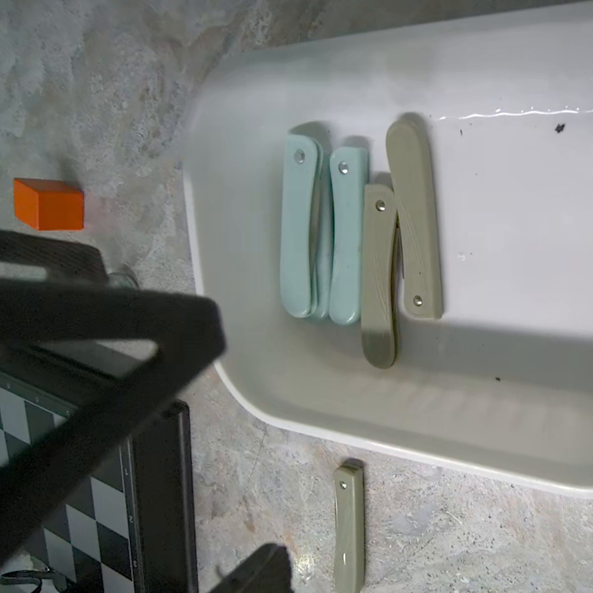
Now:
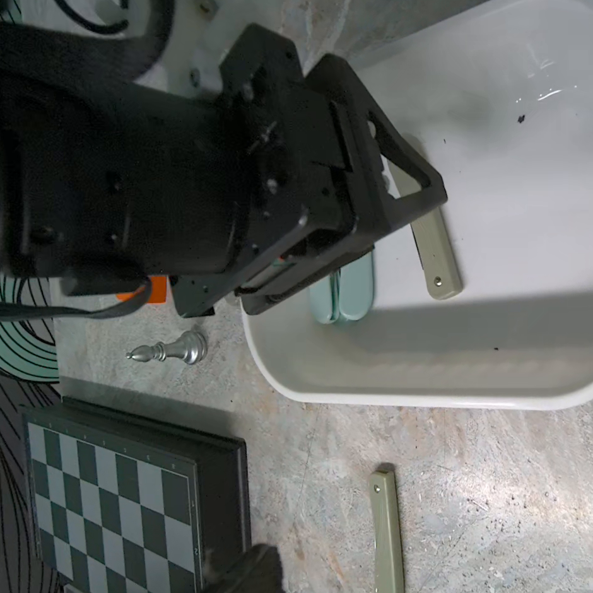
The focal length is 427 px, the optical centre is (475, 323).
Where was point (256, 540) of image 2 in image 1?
[199, 506]
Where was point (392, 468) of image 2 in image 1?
[361, 465]
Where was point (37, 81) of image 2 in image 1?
moved
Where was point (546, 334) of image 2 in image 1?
[552, 370]
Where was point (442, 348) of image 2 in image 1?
[433, 361]
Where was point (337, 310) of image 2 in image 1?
[314, 305]
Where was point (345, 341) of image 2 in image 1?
[318, 339]
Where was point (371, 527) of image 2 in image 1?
[333, 518]
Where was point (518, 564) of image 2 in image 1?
[486, 575]
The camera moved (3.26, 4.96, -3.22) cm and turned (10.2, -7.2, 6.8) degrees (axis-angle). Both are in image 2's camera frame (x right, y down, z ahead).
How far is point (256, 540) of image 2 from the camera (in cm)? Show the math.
In image 1: (199, 506)
Lens distortion: small, but non-square pixels can throw off triangulation
Depth by eye: about 37.9 cm
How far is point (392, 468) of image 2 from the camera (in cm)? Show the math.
In image 1: (361, 465)
Lens distortion: small, but non-square pixels can throw off triangulation
Depth by eye: about 30.4 cm
